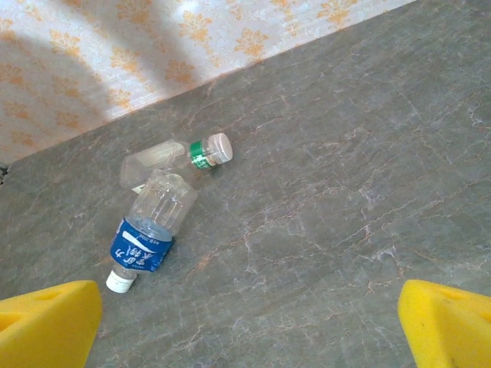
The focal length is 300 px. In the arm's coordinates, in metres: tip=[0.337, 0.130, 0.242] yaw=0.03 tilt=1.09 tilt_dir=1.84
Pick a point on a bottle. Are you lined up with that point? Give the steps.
Bottle: pixel (209, 152)
Where the gripper would land if it went straight down: (354, 348)
Gap right in the picture ≈ -0.139 m
Gap up in the picture ≈ 0.231 m
Picture right, in the arm's axes = (cos(yaw), sin(yaw)) = (cos(0.03), sin(0.03)) = (1.000, 0.030)
Picture up, in the arm's axes = (-sin(yaw), cos(yaw)) = (-0.030, 1.000)
Move = gap right × picture right + gap up × picture up = -0.139 × (1.000, 0.030) + 0.231 × (-0.030, 1.000) = (-0.146, 0.227) m
Target = tip + move = (0.337, 0.130) + (-0.146, 0.227) = (0.191, 0.357) m
Length of the move = √((-0.146)² + 0.227²) = 0.270 m
Lined up (within 0.02 m)? 0.270 ≥ 0.02, so no
